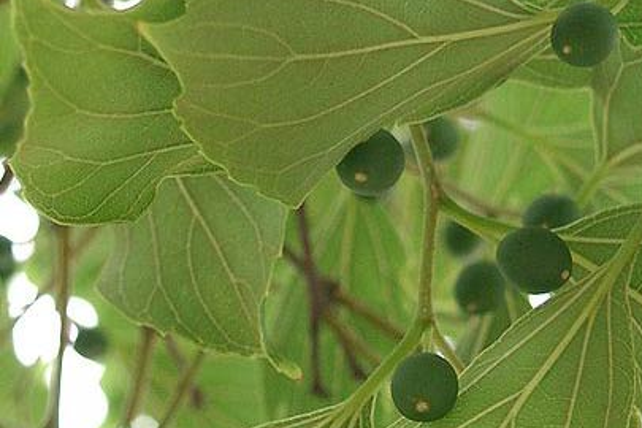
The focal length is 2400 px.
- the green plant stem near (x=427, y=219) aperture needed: 0.2 centimetres
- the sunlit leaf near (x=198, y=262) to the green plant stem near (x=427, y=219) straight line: 5.5 centimetres
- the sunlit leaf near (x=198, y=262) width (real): 2.9 centimetres
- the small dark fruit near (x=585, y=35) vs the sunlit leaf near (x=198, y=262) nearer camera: The small dark fruit
